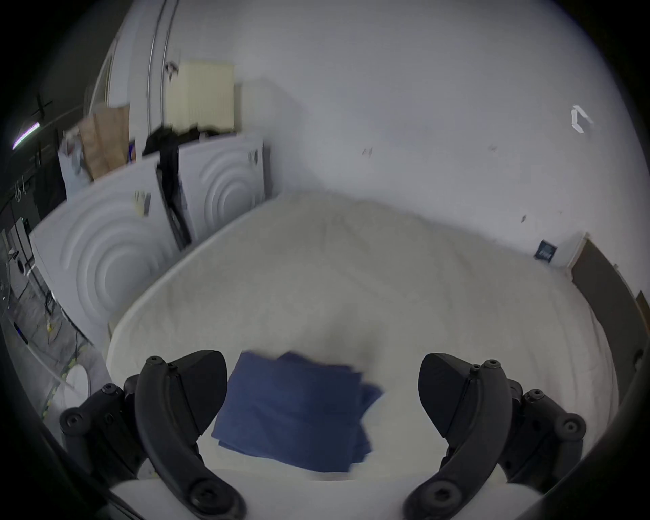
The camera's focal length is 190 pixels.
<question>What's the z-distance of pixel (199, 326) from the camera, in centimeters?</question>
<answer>35.4 centimeters.</answer>
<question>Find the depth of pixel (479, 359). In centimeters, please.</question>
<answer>31.2 centimeters.</answer>
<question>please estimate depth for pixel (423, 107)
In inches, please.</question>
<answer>25.4 inches.</answer>
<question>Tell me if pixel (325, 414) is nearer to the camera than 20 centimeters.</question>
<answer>No.</answer>
